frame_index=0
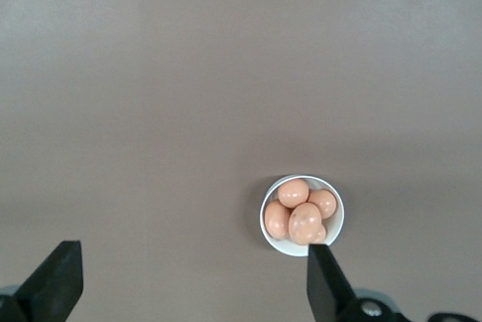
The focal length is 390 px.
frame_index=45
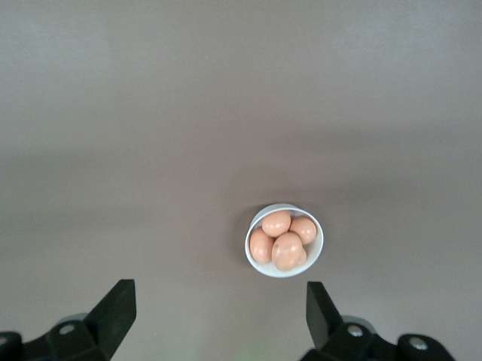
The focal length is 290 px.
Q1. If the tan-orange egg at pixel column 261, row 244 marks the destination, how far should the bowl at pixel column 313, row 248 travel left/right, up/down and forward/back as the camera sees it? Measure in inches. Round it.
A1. Left: 3 in, up: 0 in, back: 1 in.

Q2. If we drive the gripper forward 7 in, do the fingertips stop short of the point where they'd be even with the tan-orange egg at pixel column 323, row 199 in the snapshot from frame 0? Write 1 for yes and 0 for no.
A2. 1

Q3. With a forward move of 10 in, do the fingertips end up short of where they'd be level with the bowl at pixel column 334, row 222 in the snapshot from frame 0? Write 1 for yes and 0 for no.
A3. 1

